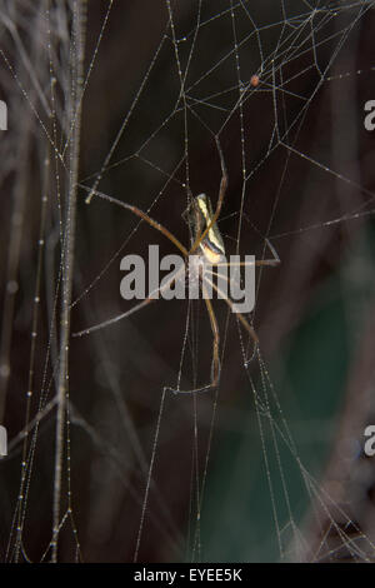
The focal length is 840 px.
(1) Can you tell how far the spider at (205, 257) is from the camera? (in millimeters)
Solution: 167 mm
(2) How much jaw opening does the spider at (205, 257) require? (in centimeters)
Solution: 4.2 cm
